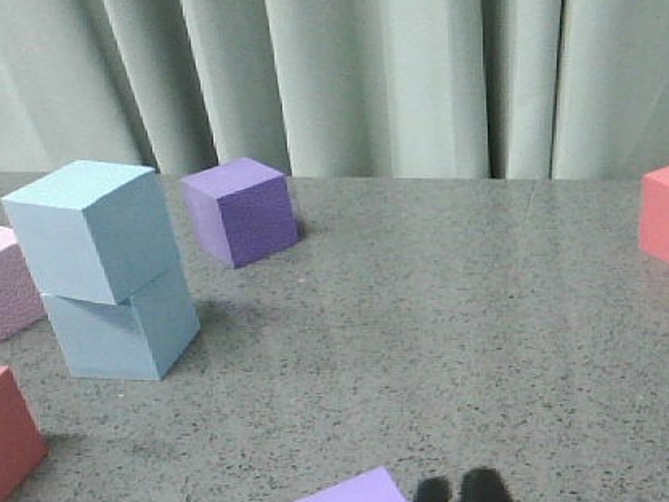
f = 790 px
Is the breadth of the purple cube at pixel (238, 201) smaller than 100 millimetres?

yes

